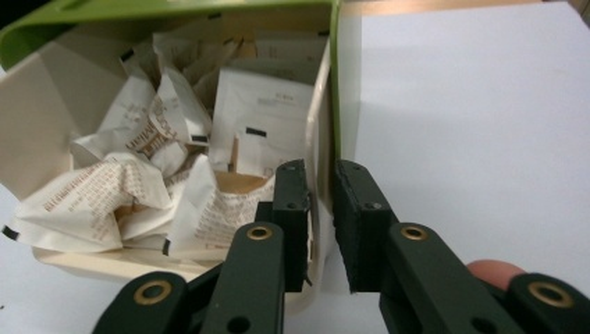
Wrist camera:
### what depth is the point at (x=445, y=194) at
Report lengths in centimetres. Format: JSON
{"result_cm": 19.0}

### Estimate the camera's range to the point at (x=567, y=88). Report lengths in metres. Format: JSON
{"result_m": 0.234}

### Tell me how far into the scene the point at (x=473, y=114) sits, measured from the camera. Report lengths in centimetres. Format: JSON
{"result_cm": 23.1}

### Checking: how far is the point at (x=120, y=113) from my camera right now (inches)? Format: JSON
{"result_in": 5.9}

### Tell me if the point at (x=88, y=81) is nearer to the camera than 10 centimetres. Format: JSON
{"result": false}

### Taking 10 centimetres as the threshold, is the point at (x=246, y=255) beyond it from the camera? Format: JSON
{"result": false}

